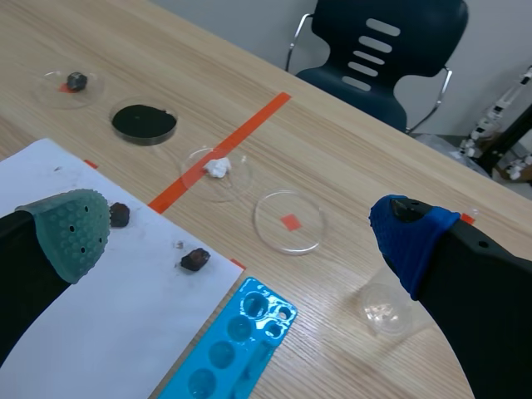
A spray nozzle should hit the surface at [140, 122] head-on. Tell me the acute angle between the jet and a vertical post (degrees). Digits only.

3

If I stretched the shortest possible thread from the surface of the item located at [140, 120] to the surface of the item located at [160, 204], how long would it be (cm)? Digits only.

5.1

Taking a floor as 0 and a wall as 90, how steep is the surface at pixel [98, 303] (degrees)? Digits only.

0

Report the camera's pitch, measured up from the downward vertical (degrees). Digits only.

39

